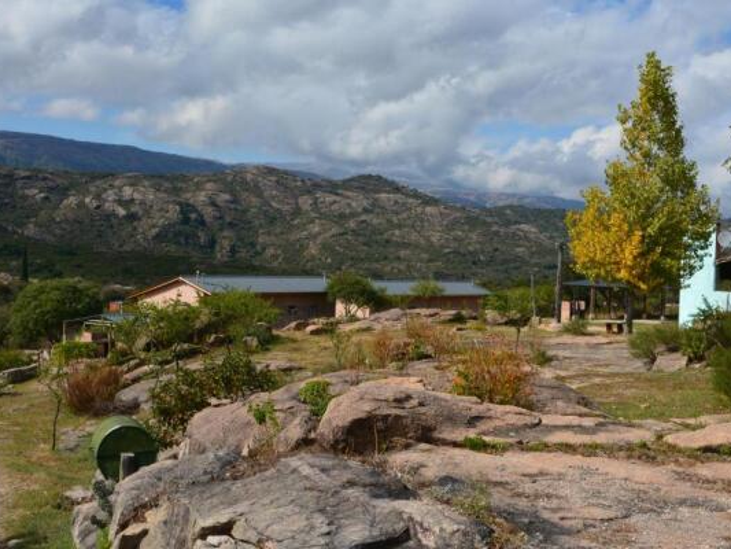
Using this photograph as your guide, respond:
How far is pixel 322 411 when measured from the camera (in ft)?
31.3

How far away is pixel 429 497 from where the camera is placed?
6197 mm

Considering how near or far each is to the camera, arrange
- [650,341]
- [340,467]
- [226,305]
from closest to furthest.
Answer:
[340,467]
[650,341]
[226,305]

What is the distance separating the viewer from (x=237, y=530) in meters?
5.91

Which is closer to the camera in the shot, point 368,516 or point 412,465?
point 368,516

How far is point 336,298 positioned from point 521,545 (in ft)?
160

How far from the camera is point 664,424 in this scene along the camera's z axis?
10139 millimetres

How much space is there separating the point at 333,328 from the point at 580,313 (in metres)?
16.9

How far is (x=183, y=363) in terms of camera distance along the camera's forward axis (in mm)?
28301

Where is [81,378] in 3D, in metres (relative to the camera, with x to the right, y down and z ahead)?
(-8.29, 3.03, 25.04)

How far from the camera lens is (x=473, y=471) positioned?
744 cm

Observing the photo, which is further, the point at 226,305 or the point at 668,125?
the point at 226,305

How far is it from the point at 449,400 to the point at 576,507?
3387 millimetres

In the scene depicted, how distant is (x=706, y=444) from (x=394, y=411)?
3179 mm

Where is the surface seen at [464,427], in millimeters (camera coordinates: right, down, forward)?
(1056, 1635, 9054)

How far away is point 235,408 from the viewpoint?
37.6 feet

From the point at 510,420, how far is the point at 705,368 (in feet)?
31.2

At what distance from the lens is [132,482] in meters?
8.21

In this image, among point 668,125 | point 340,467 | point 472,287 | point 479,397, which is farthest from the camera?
point 472,287

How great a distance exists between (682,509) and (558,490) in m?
0.96

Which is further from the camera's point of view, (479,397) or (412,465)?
(479,397)

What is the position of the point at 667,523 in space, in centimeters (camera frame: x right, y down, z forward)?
(212, 175, 591)

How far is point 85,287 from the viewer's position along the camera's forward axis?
62.1m
